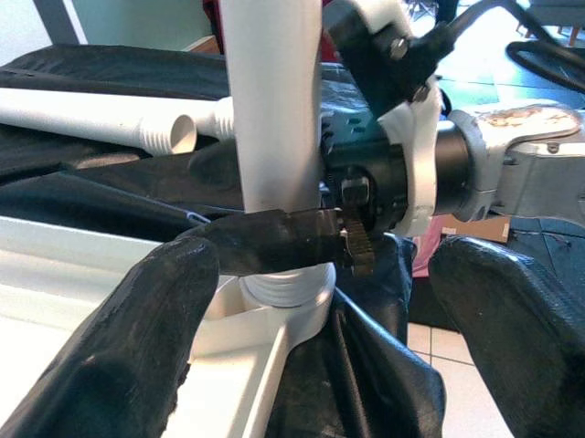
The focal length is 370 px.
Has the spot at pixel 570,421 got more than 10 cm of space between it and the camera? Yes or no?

No

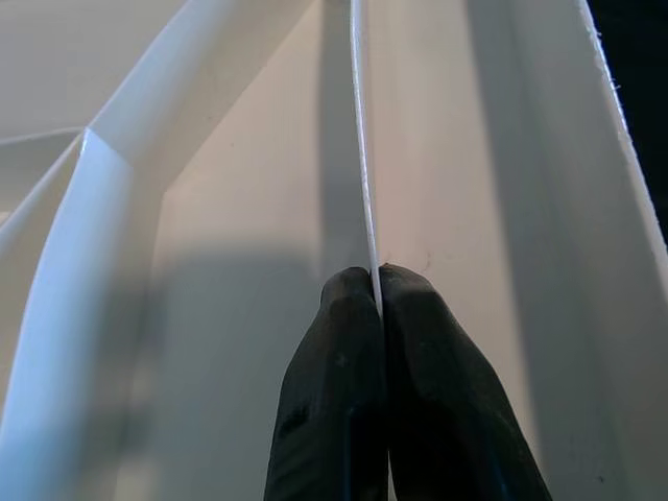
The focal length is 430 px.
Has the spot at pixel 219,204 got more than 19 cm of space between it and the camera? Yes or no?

No

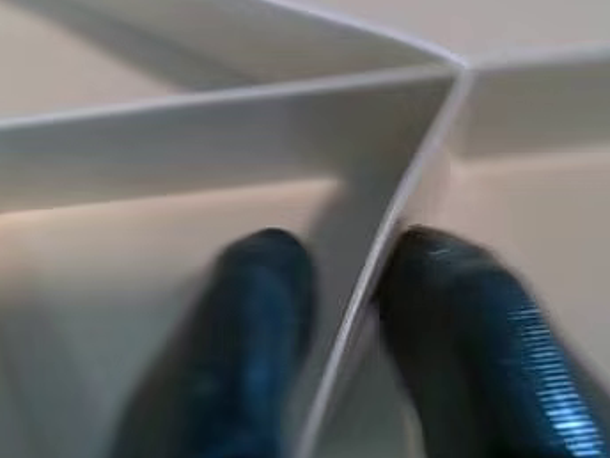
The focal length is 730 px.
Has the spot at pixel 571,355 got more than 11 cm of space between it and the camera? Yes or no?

No

